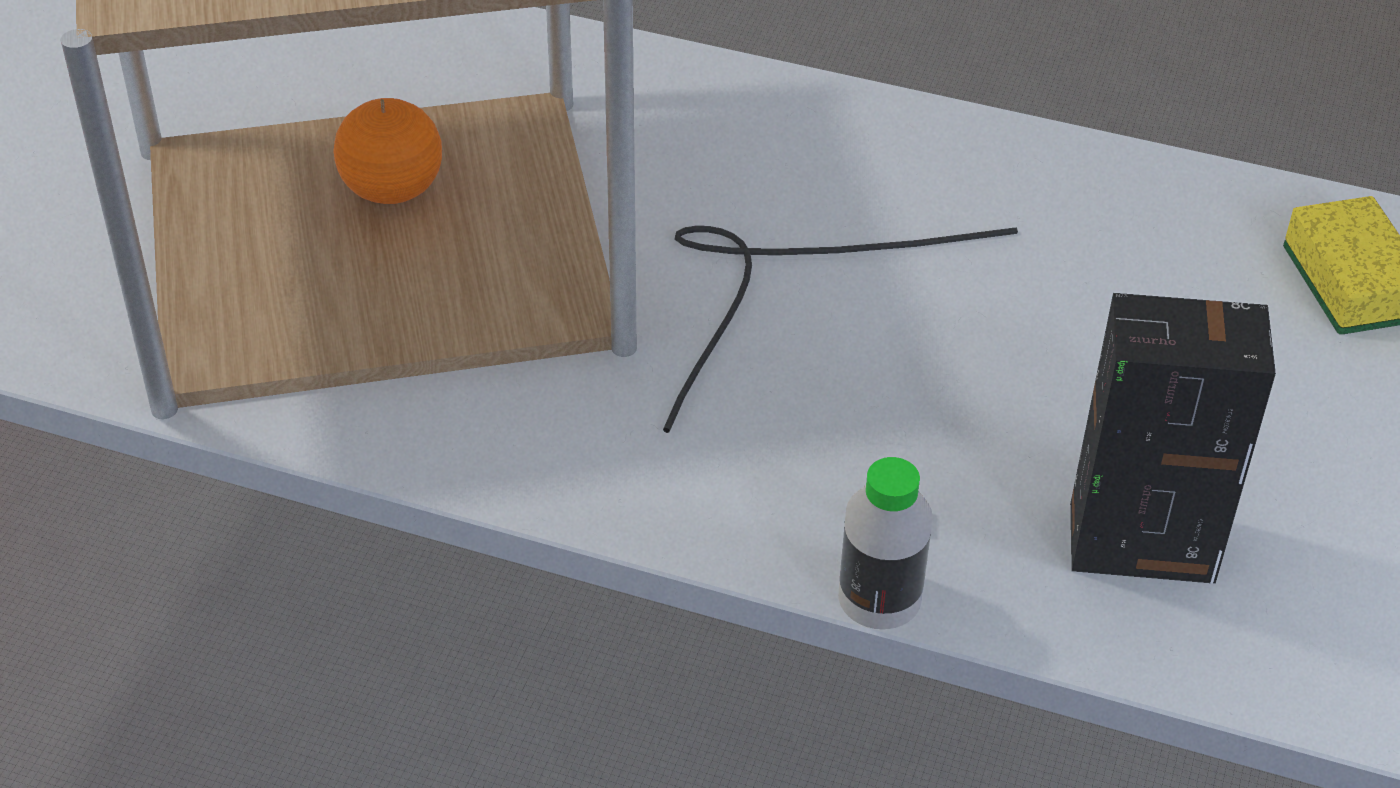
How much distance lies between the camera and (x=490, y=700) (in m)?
2.23

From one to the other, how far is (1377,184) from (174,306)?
1.84 metres

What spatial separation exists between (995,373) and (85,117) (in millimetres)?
601

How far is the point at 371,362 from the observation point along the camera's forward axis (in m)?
1.43

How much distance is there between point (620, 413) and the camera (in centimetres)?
141.5

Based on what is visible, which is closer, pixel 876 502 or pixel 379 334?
pixel 876 502

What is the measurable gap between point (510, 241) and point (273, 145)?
0.20 m

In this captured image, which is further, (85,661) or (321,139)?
(85,661)

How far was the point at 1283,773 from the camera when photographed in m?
1.26

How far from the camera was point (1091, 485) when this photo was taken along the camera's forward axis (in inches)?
49.98

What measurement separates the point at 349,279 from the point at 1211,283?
593mm

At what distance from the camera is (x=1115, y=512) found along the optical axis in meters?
1.28

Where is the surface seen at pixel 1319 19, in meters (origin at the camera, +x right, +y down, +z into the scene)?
(0.870, -0.526, 3.060)

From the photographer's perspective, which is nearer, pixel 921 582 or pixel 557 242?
pixel 921 582

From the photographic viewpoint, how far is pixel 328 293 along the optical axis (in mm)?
1472

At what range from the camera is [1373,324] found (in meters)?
1.47

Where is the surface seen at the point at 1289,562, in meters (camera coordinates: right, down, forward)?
(0.361, 0.103, 1.334)
